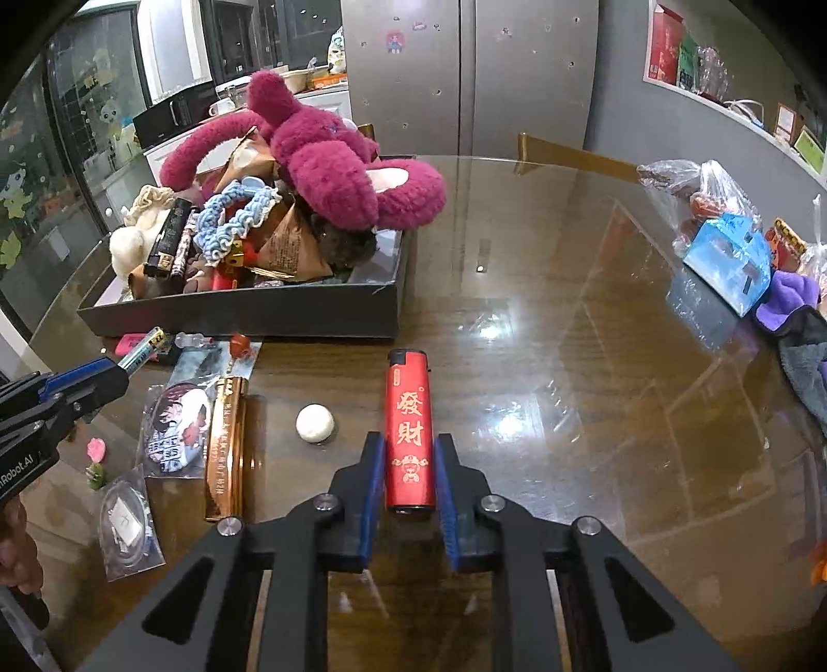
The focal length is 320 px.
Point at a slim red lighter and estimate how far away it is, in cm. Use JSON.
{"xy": [409, 479], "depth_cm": 11.4}
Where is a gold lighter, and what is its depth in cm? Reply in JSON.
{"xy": [225, 456], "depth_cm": 13.2}
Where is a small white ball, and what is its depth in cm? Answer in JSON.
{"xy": [314, 423], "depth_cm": 14.7}
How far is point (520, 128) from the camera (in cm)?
89.9
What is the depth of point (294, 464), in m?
0.144
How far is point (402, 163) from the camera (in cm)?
17.3
